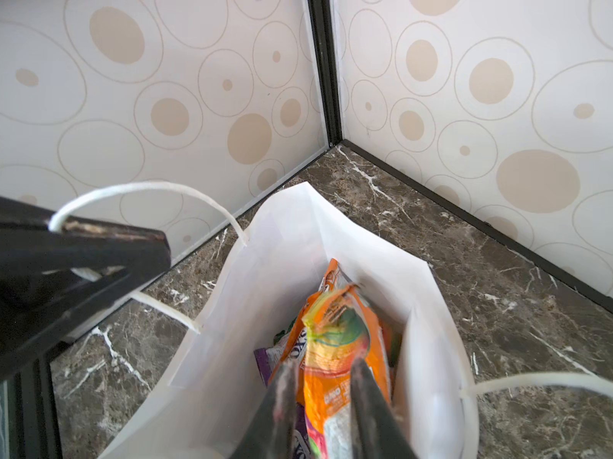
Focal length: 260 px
Q1. how far left-right is the orange packet at pixel [339, 319] relative to the hand
Give it in millimetres.
A1. Roughly 13 mm to the right.

Q2. If the gripper moves 200 mm in the direction it points, is it still short of the orange packet at pixel [339, 319], or not?
A2. no

